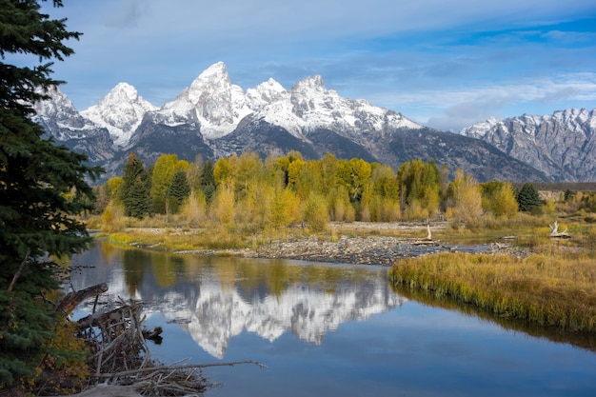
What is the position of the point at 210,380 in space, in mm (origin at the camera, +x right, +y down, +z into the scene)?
(-2379, 4966, 15234)

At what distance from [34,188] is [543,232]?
56285 mm

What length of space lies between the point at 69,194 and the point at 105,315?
4.17 metres

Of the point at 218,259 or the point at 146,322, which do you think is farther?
the point at 218,259

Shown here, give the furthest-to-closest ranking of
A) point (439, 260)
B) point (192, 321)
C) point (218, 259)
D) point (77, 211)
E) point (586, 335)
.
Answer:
1. point (218, 259)
2. point (439, 260)
3. point (192, 321)
4. point (586, 335)
5. point (77, 211)

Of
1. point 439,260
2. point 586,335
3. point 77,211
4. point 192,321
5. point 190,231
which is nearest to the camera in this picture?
point 77,211

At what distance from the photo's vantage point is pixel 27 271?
10469mm

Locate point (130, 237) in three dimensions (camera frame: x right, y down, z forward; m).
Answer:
(-19.25, 4.50, 64.25)

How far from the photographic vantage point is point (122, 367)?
13344 mm

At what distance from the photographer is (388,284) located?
99.5 ft

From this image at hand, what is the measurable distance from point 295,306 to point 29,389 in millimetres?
15836

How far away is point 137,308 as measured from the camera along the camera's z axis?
15367 millimetres

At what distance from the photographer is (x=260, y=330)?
21.3m

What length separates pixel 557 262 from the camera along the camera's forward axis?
27516 mm

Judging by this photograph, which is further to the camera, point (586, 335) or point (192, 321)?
point (192, 321)

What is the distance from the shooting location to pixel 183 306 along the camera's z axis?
82.7 ft

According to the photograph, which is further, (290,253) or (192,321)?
(290,253)

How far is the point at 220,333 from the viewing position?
20750mm

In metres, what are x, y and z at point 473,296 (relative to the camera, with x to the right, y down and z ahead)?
(7.79, 4.35, 24.75)

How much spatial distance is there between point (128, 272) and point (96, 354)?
25.3m

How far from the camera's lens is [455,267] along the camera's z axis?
94.9 ft

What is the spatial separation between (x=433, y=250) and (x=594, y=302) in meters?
24.2

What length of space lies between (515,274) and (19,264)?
68.3 feet
